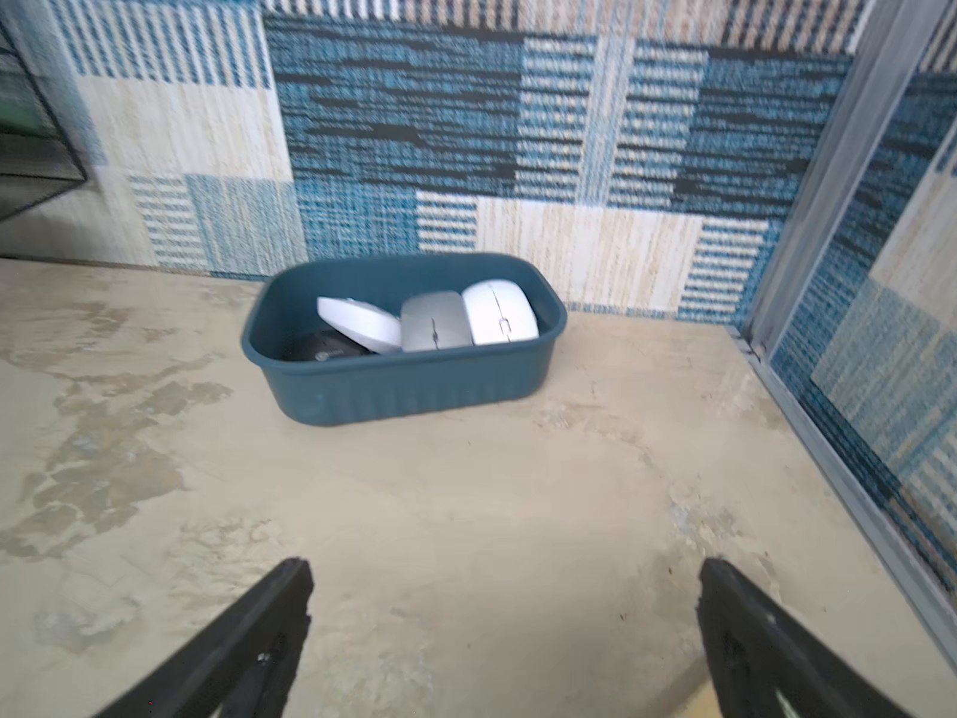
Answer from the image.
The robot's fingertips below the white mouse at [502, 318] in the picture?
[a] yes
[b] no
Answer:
a
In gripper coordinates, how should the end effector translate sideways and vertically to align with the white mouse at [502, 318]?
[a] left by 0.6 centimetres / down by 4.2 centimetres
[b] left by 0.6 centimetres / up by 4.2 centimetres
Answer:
a
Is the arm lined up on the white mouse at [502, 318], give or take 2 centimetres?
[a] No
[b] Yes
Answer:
a
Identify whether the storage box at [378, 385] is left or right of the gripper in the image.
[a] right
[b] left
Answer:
b
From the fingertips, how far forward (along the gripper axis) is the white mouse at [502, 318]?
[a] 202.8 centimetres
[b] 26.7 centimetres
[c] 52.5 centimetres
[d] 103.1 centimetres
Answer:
b
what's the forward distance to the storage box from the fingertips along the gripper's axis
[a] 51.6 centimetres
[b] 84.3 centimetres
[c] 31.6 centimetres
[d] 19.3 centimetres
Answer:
d
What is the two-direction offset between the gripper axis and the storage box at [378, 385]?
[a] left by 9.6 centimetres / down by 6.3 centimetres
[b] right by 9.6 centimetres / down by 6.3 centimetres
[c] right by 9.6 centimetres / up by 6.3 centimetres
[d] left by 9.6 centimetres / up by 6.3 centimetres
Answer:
a
